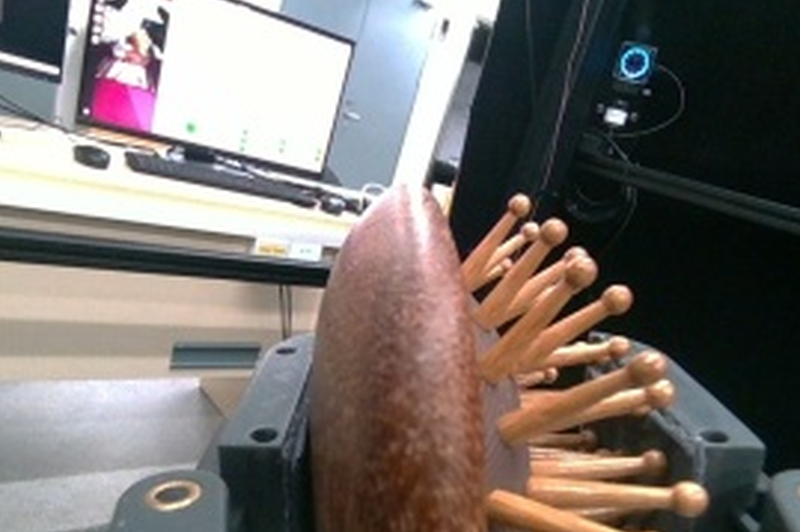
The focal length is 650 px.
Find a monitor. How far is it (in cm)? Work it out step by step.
Pixel: (215, 78)
Edges: (87, 44), (336, 104)
Size in the image = √((336 - 87)² + (104 - 44)²) = 256 px
True size ≈ 59.2 cm
Depth = focal length · true size / size in the image = 650 · 59.2 / 256 = 150.3 cm
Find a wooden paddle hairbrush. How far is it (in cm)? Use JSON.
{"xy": [408, 417], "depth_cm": 7.2}
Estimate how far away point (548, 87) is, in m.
1.28
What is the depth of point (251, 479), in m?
0.08
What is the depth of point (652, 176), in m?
1.25
